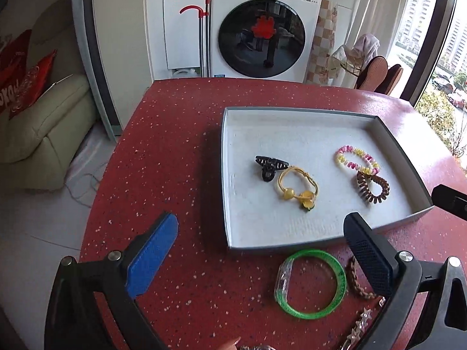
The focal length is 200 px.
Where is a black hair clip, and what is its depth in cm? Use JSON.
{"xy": [271, 164], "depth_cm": 24.5}
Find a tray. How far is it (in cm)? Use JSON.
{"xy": [305, 138], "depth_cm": 31.1}
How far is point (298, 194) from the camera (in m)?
0.237
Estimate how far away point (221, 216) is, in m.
0.213
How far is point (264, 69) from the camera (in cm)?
112.3
